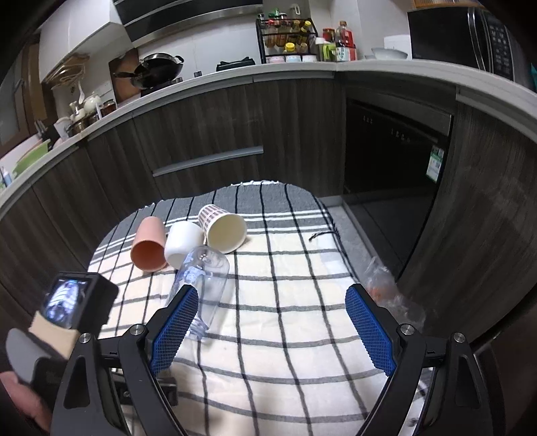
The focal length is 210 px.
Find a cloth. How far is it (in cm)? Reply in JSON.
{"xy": [282, 362], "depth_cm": 21.4}
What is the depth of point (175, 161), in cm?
92.2
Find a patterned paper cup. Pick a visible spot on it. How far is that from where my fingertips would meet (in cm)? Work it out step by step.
Where the fingertips would meet: at (273, 287), depth ≈ 12.9 cm
Patterned paper cup: at (224, 229), depth ≈ 34.4 cm
Ahead = object depth − fingertip depth = 34.4 − 12.9 = 21.5 cm
Right of the fingertips ≈ -8.1 cm
Down from the fingertips ≈ -3.9 cm
Distance = √(ahead² + right² + down²) = √(21.5² + (-8.1)² + (-3.9)²) = 23.3 cm
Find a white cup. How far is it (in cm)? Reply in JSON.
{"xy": [185, 235], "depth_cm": 32.6}
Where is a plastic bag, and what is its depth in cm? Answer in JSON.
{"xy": [379, 285], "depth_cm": 64.2}
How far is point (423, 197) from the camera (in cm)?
45.0
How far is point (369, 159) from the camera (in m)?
0.72
